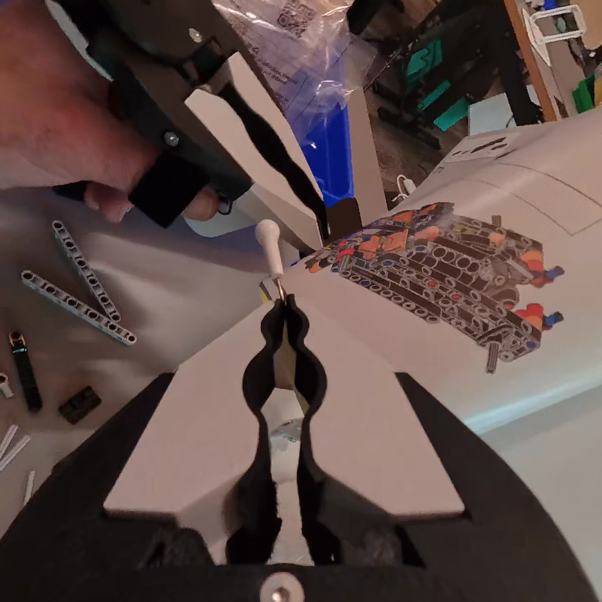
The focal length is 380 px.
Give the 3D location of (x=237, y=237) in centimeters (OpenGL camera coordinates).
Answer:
(-6.6, 6.1, -39.1)

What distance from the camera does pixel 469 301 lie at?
145mm

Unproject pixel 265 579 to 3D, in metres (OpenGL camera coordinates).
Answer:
(-0.005, -0.038, -0.047)

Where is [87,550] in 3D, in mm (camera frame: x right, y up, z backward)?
(-33, -38, -53)

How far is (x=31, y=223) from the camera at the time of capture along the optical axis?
0.279 meters

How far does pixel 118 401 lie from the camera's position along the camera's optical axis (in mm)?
269

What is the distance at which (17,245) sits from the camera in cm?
26.8

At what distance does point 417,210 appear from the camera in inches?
7.06

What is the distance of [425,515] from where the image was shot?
6.1 cm

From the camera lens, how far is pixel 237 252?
0.384m

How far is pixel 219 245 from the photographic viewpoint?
1.228ft

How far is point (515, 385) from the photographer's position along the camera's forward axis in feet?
0.446
